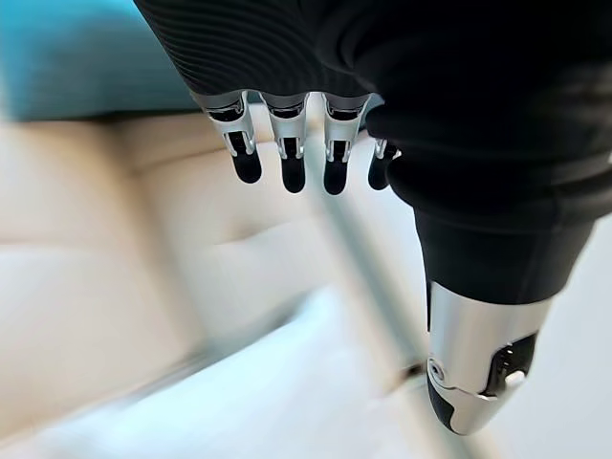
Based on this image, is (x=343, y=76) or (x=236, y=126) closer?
(x=343, y=76)

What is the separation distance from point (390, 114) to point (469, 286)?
3.8 cm

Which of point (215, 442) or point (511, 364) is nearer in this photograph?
point (511, 364)

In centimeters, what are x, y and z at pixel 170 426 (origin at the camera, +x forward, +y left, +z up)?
(30.5, 14.6, -18.6)

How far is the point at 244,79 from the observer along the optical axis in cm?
8.3

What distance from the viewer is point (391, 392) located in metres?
0.528

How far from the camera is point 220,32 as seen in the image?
6.8 centimetres

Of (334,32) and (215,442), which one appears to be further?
(215,442)

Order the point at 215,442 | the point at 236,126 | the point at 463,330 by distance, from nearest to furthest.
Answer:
1. the point at 463,330
2. the point at 236,126
3. the point at 215,442

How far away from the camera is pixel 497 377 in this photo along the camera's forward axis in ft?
0.242

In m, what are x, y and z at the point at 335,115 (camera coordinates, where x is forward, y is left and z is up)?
(0.135, -0.010, 0.059)

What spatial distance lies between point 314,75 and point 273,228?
496 millimetres

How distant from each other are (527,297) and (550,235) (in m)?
0.014

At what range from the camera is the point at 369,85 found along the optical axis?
6.0 cm

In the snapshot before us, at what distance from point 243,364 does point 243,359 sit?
0.011m

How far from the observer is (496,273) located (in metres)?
0.056

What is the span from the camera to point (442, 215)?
5.6 centimetres

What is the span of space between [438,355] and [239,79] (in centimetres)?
9.3

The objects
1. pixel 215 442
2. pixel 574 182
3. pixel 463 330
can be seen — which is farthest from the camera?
pixel 215 442

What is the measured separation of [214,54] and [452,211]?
0.223ft

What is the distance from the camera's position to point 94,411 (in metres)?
0.276

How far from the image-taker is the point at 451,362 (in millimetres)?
77

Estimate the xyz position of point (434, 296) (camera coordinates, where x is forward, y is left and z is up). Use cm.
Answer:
(7.2, -2.9, -1.2)
